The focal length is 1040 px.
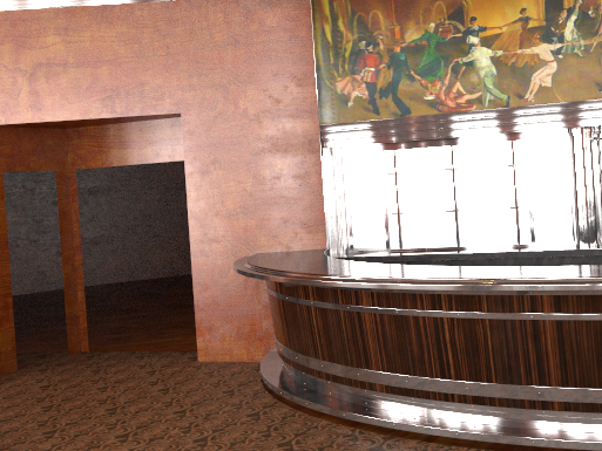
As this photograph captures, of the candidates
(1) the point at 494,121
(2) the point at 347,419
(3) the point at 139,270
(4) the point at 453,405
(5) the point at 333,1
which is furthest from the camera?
(3) the point at 139,270

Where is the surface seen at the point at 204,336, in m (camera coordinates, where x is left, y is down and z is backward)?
(0.94, 1.09, -10.26)

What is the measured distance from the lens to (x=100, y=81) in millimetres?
10187

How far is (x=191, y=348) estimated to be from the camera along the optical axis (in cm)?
1151

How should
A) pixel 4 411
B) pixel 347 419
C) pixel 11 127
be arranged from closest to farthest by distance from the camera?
pixel 347 419
pixel 4 411
pixel 11 127

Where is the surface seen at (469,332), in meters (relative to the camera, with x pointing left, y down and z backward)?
(-1.05, 0.66, -6.43)

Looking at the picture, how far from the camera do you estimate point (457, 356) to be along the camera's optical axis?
652cm

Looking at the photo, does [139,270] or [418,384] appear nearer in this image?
[418,384]

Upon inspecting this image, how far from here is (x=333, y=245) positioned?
10.0 meters

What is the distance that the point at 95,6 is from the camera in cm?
1015

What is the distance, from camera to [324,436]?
691 centimetres

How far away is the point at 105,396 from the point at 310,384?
192 centimetres

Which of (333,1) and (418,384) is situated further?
(333,1)

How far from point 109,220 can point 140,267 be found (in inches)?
45.5

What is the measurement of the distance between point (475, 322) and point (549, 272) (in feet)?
1.80

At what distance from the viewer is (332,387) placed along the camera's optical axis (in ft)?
25.1

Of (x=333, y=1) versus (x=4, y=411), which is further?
(x=333, y=1)

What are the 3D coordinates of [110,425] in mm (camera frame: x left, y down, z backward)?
(1391, 1469, -7700)

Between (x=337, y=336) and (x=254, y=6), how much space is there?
3834 mm

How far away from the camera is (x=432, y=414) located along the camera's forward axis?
22.2 feet

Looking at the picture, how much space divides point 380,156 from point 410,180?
0.37 m

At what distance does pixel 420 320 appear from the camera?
6.67m

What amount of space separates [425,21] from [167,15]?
258 cm
